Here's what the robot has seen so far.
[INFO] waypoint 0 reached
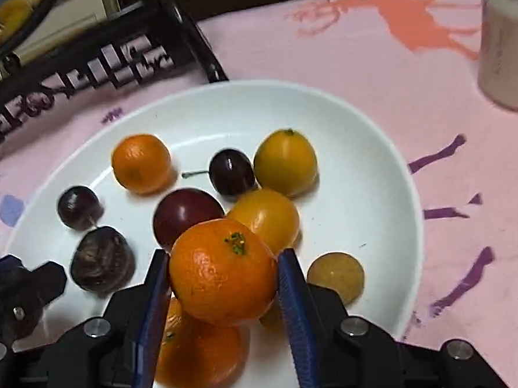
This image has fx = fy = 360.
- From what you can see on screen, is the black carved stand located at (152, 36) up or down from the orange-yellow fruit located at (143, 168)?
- up
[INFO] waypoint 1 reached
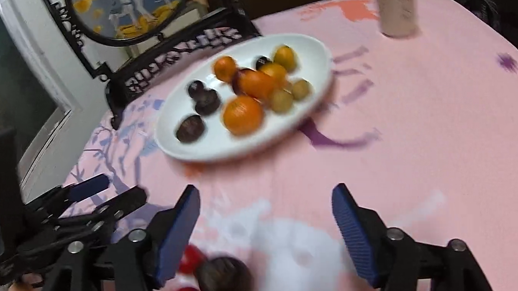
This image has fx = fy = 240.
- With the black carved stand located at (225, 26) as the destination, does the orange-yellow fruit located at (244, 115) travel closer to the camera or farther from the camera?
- farther
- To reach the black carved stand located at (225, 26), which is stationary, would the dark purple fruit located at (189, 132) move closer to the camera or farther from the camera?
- farther
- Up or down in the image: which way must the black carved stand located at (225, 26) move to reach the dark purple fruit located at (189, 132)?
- down
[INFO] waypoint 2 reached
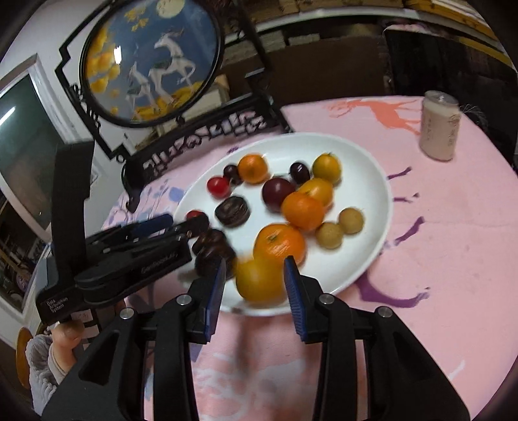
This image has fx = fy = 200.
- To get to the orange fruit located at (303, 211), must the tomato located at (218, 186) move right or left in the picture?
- right
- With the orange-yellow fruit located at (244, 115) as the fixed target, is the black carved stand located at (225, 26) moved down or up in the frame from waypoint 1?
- down
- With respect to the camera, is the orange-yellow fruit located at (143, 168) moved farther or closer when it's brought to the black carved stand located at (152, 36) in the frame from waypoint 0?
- farther
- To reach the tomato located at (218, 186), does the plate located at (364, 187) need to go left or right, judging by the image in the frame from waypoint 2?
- left
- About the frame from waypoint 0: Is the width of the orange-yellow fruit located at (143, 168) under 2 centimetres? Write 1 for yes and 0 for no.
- 0
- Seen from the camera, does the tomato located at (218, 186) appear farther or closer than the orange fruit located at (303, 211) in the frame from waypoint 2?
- farther
